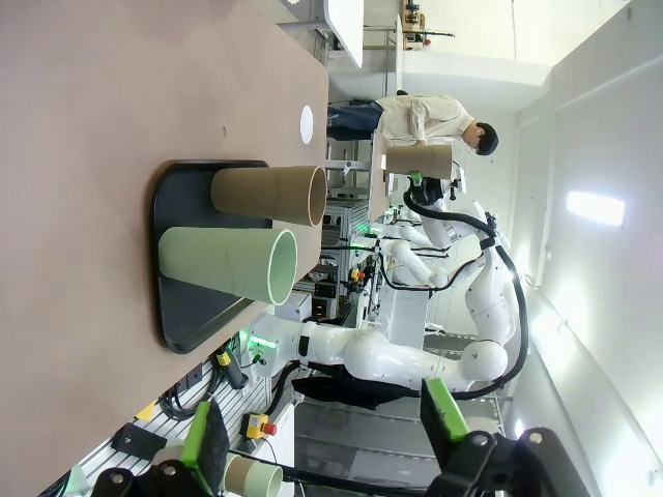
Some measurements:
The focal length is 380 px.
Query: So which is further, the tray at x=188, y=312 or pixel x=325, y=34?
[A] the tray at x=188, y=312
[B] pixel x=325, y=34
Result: [B]
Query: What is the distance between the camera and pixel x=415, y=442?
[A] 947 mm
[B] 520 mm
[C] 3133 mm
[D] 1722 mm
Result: [C]
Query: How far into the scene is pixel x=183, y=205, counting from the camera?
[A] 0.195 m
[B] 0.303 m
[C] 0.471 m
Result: [C]
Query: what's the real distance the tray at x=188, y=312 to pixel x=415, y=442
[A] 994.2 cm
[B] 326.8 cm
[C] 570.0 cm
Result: [B]
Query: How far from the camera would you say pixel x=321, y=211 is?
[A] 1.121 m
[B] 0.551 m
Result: [B]
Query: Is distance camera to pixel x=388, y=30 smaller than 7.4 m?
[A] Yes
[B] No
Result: [A]
